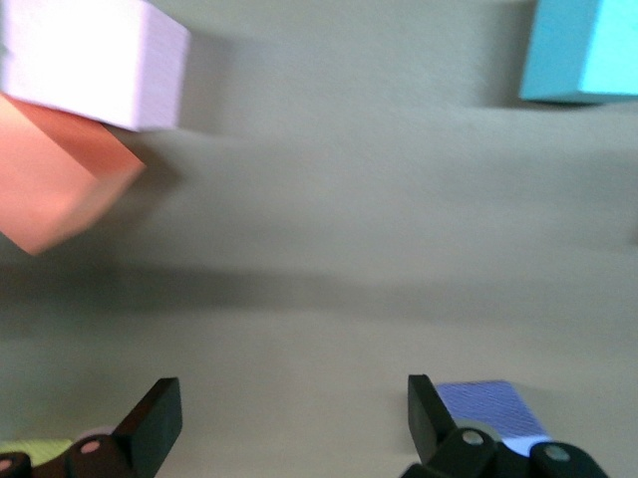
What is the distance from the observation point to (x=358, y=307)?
28.9 cm

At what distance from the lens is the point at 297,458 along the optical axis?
0.330 metres

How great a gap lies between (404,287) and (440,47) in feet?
0.531

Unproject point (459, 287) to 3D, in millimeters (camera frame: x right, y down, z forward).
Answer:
(102, 35, 284)

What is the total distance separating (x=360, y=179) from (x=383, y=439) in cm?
22.1

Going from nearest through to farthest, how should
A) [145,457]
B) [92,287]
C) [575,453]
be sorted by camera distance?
1. [575,453]
2. [145,457]
3. [92,287]

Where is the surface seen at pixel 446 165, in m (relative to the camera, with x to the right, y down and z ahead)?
(0.084, -0.050, 0.258)

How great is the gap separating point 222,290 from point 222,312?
0.059ft

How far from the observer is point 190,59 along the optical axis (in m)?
0.239

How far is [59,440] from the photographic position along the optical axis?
32.5 cm

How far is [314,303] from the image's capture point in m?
0.288

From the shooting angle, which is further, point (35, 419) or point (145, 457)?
point (35, 419)

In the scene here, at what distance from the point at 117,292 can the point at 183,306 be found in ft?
0.164

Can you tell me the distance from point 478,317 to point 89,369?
1.006 ft

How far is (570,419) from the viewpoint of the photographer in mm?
320

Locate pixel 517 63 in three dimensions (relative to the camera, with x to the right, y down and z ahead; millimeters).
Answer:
(123, -111, 240)

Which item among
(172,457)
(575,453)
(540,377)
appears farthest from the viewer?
(172,457)

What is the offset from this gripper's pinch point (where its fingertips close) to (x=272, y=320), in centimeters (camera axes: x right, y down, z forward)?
(-2.6, 0.0, 12.7)

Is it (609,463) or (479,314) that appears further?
(609,463)

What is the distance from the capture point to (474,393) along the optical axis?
296mm

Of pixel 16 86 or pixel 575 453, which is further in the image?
pixel 16 86

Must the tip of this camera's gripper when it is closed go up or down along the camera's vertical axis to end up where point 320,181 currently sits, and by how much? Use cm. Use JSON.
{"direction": "up", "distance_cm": 10.0}

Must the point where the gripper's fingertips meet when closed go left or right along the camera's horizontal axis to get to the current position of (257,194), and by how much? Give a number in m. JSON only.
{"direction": "left", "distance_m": 0.033}

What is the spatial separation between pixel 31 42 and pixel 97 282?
6.43 inches

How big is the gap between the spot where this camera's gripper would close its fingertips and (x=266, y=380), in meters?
0.156

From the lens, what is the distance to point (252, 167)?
0.259 metres

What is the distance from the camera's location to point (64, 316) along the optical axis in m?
0.290
